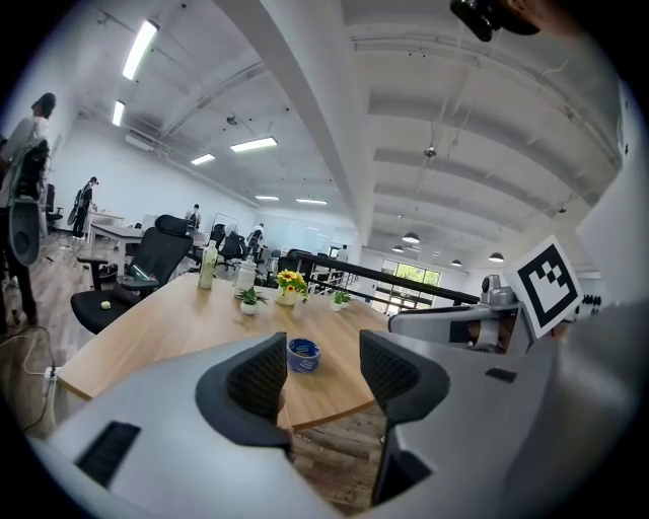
am i right that the surface at x=455, y=280 is further from camera than the surface at x=237, y=256 Answer: Yes.
Where along the depth axis is the surface at x=240, y=249, counting from the camera in meters? Answer: Somewhere near 3.97 m.
Who is nearer to the camera, the surface at x=299, y=161 or the surface at x=429, y=264? Answer: the surface at x=299, y=161
Tell me the distance from the camera to the surface at x=300, y=165. (in meters) Answer: Roughly 4.14 m.
distance camera the surface at x=329, y=321
(in meters) Answer: Around 0.65 m.
What is the distance between the surface at x=240, y=249 and the surface at x=237, y=256, measured point to point in meters? Answer: About 0.22 m apart.
Estimate the distance that separates the surface at x=429, y=264 and the surface at x=329, y=321. (in meters) Answer: Roughly 6.57 m.
